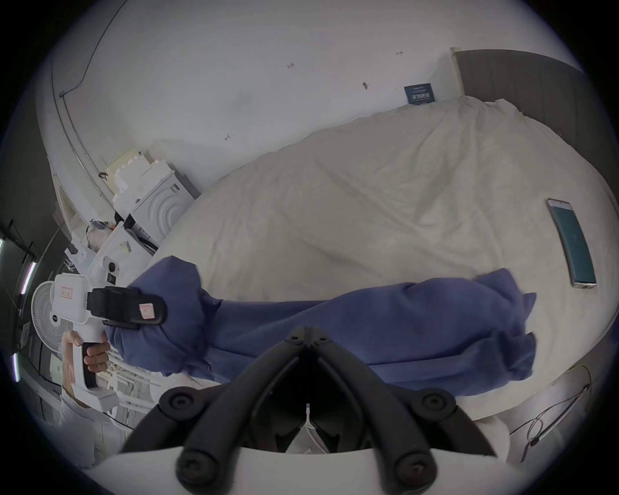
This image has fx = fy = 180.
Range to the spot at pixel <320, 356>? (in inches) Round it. 3 in
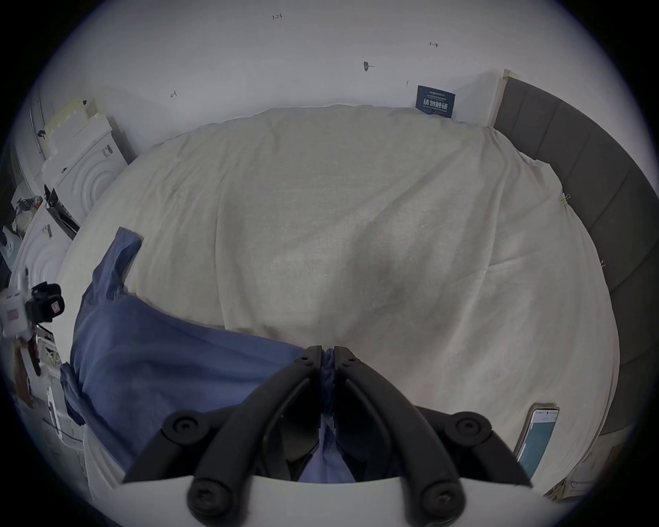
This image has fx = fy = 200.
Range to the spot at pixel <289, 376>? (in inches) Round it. 3 in
